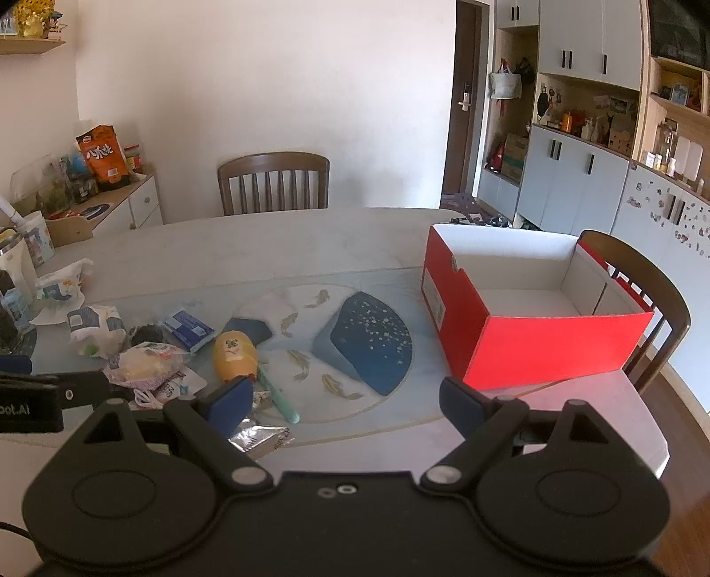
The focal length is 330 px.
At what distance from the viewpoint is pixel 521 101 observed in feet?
7.464

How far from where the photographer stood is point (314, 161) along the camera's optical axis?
1.220 metres

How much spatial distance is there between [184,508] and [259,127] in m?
1.378

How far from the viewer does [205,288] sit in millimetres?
493

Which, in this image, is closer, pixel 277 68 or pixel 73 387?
pixel 73 387

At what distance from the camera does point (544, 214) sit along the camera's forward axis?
2177 millimetres

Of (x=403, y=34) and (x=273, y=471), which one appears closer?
(x=273, y=471)

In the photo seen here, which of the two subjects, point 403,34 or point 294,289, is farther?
point 403,34

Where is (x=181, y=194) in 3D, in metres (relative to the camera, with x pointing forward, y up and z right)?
(1.238, 0.472, -0.713)

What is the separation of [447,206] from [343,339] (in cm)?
286.6

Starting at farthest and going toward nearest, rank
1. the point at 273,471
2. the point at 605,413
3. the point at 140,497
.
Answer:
the point at 605,413 → the point at 273,471 → the point at 140,497

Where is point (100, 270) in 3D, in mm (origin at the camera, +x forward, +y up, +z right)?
(541, 70, -509)

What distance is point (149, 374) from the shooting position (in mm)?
290

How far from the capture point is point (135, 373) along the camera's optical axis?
285 millimetres

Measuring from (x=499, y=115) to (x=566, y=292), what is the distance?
2.897 meters

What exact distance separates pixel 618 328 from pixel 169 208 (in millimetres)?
1532

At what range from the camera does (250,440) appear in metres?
0.259

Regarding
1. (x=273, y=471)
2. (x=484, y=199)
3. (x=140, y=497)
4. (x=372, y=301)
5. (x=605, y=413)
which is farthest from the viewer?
(x=484, y=199)

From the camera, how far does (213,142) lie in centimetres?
114.5

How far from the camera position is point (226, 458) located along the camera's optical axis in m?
0.060

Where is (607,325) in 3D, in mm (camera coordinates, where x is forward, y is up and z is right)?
(290, -24, 295)

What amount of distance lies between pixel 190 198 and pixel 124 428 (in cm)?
143.2

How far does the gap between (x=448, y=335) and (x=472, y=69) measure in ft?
10.621
